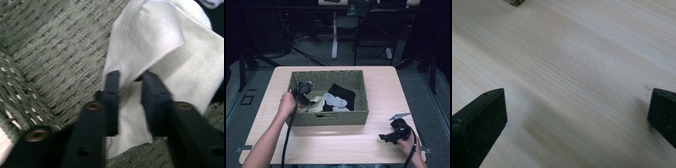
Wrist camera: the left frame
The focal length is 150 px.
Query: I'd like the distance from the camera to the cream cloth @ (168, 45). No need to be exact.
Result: 9 cm
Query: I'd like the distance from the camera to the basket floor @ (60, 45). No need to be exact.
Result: 17 cm
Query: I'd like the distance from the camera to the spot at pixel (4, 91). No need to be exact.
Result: 14 cm
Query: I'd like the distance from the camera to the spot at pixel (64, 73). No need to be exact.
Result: 17 cm
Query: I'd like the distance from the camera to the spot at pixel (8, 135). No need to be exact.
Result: 11 cm
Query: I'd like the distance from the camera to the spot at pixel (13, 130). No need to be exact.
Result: 11 cm
